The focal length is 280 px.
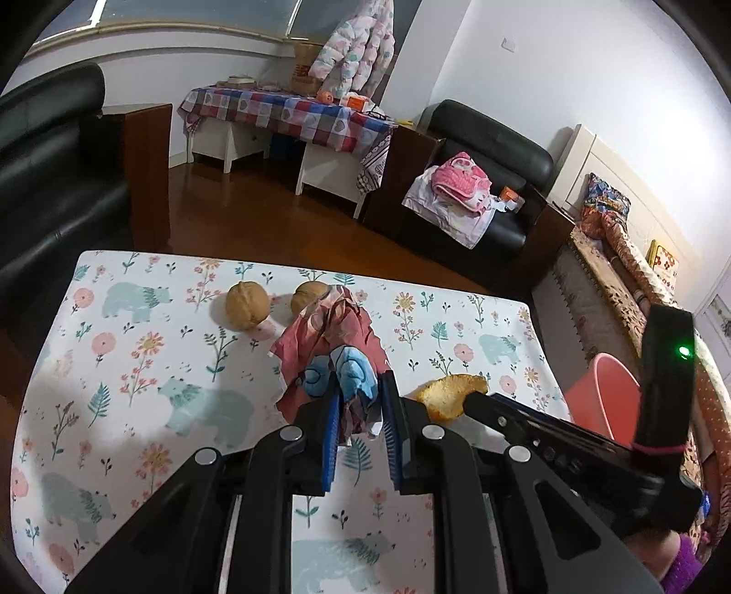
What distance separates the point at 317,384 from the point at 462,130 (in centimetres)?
169.7

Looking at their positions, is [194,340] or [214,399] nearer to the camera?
[214,399]

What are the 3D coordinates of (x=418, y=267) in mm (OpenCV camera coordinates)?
(258, -199, 1274)

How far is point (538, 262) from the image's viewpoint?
3.678 feet

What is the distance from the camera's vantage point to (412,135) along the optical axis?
39.71 inches

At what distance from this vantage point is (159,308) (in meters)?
0.182

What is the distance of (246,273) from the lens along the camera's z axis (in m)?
0.225

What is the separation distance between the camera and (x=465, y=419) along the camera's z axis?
0.204 metres

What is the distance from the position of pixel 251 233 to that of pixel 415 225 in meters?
0.737

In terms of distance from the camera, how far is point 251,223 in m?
1.163

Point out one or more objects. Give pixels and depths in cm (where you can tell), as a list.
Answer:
- orange peel [450, 394]: 20.3 cm
- crumpled wrapper [331, 352]

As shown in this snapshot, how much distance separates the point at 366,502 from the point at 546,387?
0.230m

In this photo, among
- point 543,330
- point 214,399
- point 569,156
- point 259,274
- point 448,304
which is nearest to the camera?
point 214,399

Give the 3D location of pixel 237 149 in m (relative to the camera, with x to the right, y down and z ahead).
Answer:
(-0.767, -0.987, 1.400)

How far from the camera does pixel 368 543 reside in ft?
0.402

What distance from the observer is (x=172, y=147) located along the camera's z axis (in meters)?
1.268

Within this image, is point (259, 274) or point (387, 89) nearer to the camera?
point (259, 274)

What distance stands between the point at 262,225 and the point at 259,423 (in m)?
1.172
